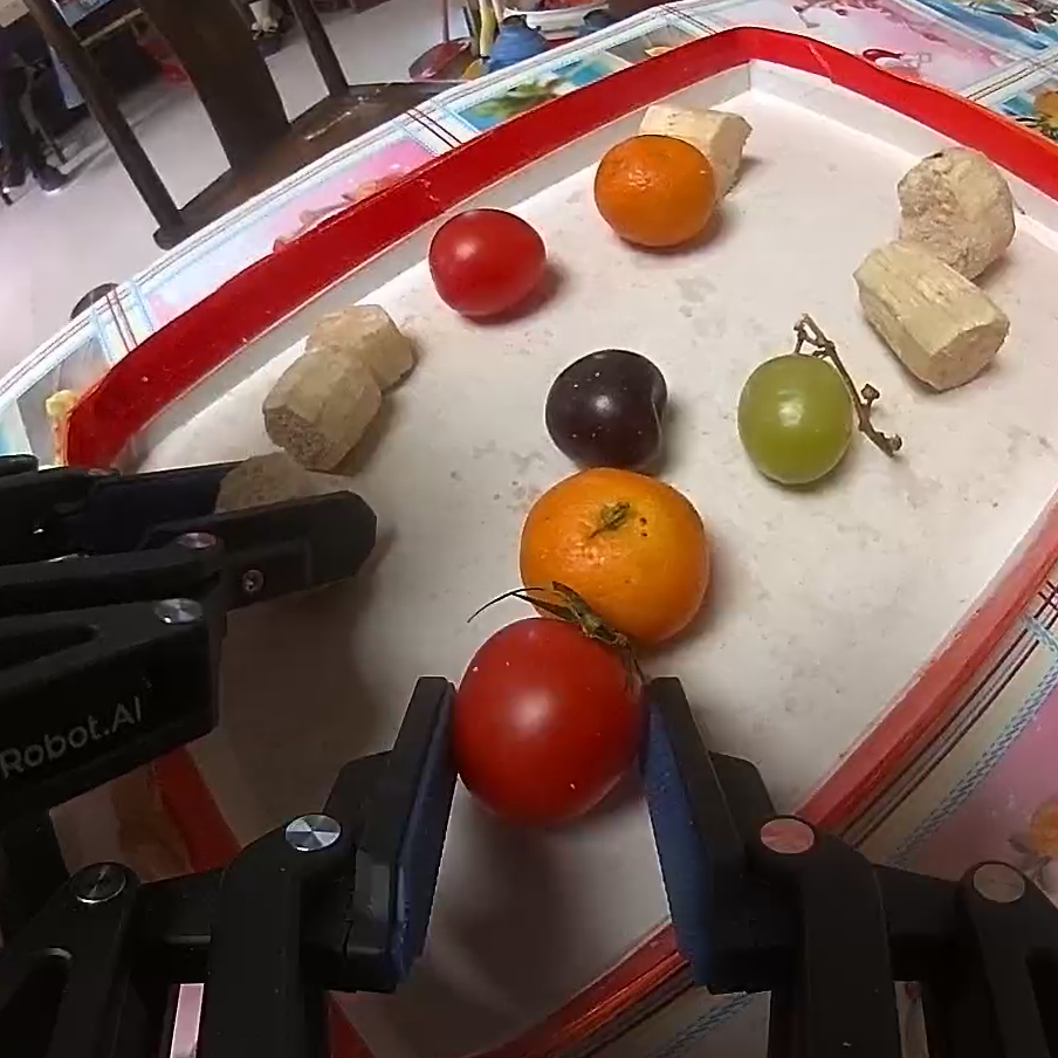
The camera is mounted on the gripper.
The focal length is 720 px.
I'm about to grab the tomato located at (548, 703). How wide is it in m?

About 0.029 m.

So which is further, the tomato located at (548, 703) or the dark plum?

The dark plum is further away.

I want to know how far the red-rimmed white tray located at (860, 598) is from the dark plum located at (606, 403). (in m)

I'd say 0.065 m.

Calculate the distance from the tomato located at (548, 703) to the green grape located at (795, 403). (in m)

I get 0.078 m.

